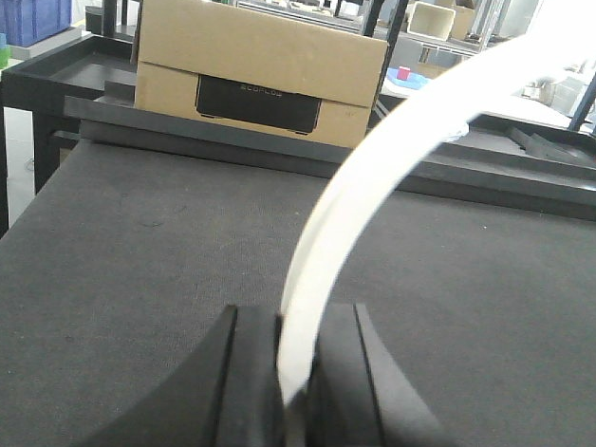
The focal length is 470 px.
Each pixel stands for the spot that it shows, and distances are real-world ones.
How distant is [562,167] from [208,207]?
100.1 cm

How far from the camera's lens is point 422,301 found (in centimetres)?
68.8

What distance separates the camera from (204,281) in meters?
0.611

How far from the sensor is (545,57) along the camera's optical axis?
85 mm

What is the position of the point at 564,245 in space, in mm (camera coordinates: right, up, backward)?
(534, -43, -964)

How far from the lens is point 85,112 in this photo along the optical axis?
0.841m

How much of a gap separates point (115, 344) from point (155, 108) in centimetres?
52.5

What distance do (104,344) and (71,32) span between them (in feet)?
4.813

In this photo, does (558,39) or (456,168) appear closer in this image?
(558,39)

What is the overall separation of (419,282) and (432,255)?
0.320 feet

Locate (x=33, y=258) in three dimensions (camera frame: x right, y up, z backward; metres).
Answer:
(-0.327, -0.043, -0.578)

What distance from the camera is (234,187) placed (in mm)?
856

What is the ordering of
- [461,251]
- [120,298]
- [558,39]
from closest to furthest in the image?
[558,39] → [120,298] → [461,251]

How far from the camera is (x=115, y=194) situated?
0.743m

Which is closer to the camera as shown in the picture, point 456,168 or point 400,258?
point 400,258

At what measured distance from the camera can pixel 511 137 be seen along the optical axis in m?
1.872

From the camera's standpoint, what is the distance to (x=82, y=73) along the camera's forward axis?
142.4cm

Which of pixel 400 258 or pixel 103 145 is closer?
pixel 400 258

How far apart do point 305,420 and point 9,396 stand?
43.6 cm

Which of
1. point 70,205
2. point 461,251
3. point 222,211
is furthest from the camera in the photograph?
point 461,251

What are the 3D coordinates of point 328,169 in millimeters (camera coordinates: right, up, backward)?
(64, 113, -970)

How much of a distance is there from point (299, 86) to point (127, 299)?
535mm

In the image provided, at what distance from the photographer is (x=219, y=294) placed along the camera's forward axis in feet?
1.955
